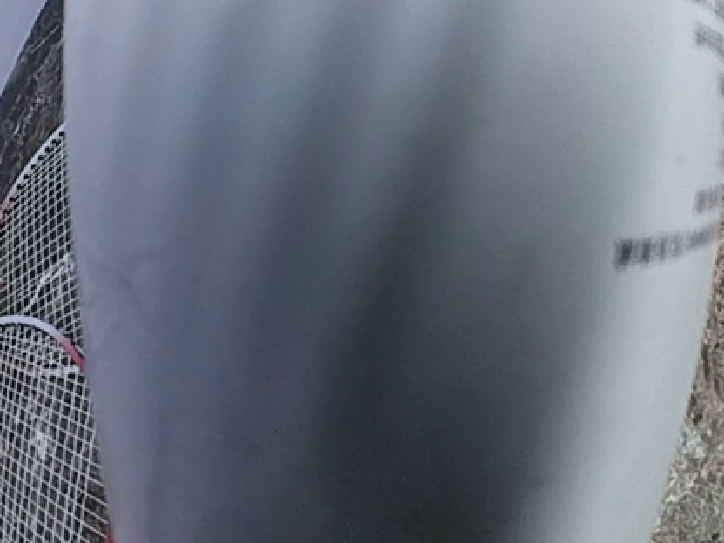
What depth does the camera see the point at [33, 194] at, in cm?

40.4 cm.

Quick one: how much further out is the point at [2, 115] than the point at [21, 329], in cm?

10.7 cm.

Work out how far the point at [37, 406] is from the camera's viewpoint. Report lengths in cm.

34.5 cm.

Distance between the point at [33, 194] and the point at [60, 463] please
Report lengths in cm.

20.4 cm.

Find the distance between the point at [60, 463] and the camera. Report lengths in cm.

32.5 cm.

From this vantage point, how far off is the point at [65, 341], in cm?

33.8 cm.

In this image, is the point at [89, 479] over 46 cm away from the camera?

No.

